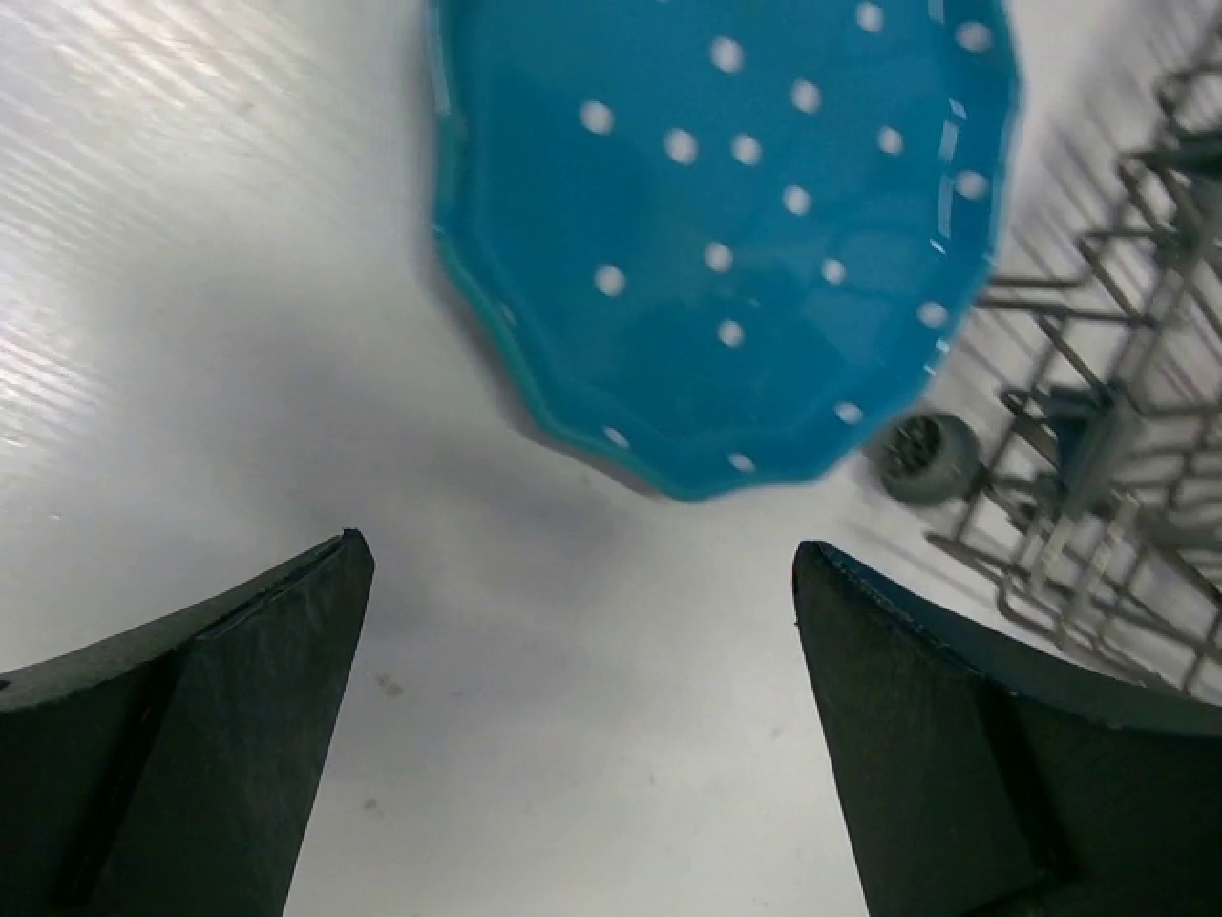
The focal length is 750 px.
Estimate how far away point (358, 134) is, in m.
0.176
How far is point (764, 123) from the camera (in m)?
0.216
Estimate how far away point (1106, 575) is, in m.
0.393
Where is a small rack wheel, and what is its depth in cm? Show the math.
Location: (930, 459)
Endpoints: (878, 478), (976, 439)
Span in the image = sqrt((976 - 878)^2 + (478 - 439)^2) = 105 px
Actual span: about 3.5 cm
Distance = focal length * actual span / span in the image = 750 * 3.5 / 105 = 25.0 cm
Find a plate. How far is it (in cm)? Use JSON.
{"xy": [726, 230], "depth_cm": 22.0}
